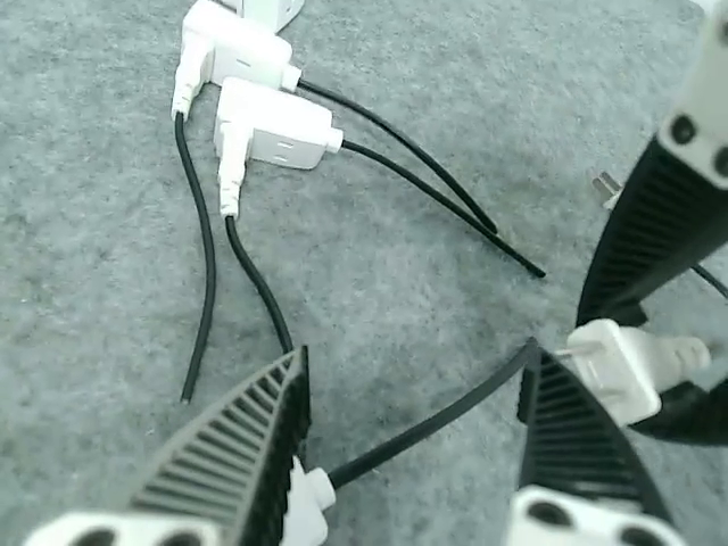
Prompt: Depth difference? the point at (316, 395) vs. the point at (287, 415).
Response: By about 3.7 inches.

Prompt: Depth reading at the point at (224, 132)?
Response: The depth is 8.8 inches.

Prompt: Distance between the point at (598, 350) and the point at (479, 445) please
Response: Approximately 3.9 inches.

Prompt: How much is the distance from the point at (448, 313) to the point at (287, 415)?
Response: They're about 5.9 inches apart.

Prompt: Where along the depth axis is the point at (598, 350), counting from the camera?
Response: Approximately 5.0 inches.

